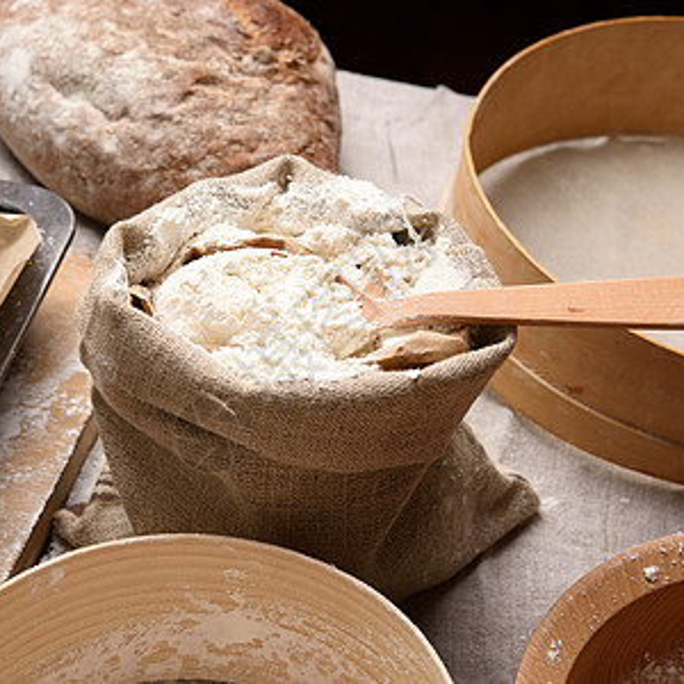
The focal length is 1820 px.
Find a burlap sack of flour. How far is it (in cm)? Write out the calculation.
Position in the image: (292, 436)
Endpoints: (83, 313), (507, 532)
Apparent size = √((507 − 83)² + (532 − 313)²) = 477 px
Physical size ≈ 19.0 cm
Distance = focal length × physical size ÷ apparent size = 1820 × 19.0 ÷ 477 = 72.5 cm
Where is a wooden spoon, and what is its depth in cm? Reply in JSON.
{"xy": [603, 306], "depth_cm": 71.4}
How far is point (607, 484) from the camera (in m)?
0.887
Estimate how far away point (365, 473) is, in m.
0.725
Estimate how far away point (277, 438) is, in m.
0.694
